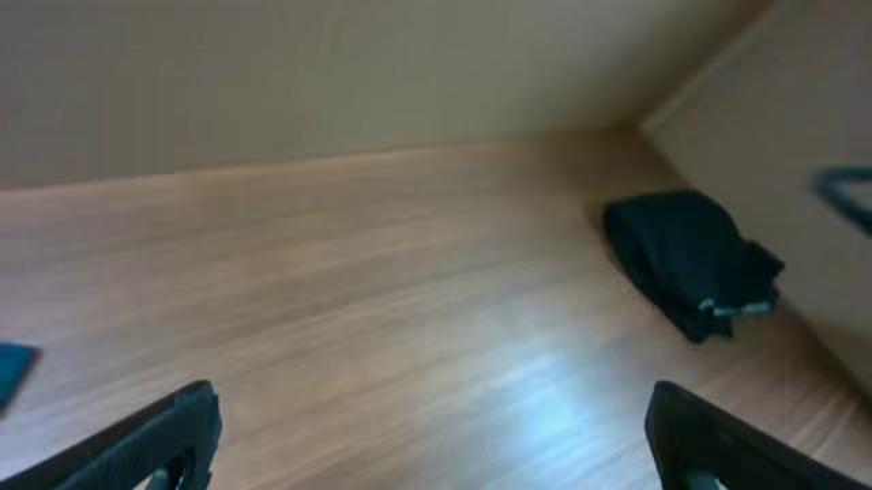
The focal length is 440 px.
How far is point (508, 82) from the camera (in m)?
0.67
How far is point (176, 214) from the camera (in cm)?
50.3
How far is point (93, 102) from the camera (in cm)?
42.1
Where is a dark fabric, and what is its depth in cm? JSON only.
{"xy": [691, 263], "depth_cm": 68.7}
